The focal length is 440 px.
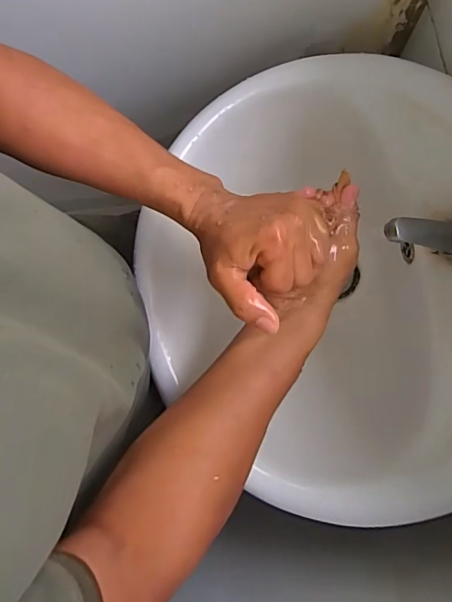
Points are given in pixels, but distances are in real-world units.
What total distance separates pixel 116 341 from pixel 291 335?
13.9 cm

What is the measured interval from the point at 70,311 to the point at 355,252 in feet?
0.758

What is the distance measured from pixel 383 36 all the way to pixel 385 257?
327 mm

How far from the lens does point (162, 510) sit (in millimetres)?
329

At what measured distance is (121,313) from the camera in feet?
1.237

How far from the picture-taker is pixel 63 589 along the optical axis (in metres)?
0.268

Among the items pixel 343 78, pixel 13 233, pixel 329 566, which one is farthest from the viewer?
pixel 329 566

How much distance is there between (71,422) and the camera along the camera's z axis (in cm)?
26.5

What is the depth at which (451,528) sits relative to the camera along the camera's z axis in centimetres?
52.7

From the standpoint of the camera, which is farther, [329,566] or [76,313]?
[329,566]

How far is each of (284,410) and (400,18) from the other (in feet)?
1.748

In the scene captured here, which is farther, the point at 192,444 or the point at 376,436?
the point at 376,436

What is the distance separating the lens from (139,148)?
0.339 m

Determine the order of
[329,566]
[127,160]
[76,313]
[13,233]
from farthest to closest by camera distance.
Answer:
[329,566], [127,160], [76,313], [13,233]

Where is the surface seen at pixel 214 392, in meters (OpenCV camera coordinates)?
(-0.005, 0.064, 0.370)

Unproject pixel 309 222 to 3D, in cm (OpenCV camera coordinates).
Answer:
(6.6, -6.4, 32.9)

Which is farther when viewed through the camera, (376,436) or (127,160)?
(376,436)

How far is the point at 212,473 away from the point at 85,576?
91 mm

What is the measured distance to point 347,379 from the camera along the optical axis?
0.529 meters

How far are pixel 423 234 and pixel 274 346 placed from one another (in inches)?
6.93

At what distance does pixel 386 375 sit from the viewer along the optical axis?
20.02 inches

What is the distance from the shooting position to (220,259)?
318 millimetres

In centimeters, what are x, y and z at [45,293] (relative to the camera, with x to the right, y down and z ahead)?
(-10.4, -1.0, 28.0)
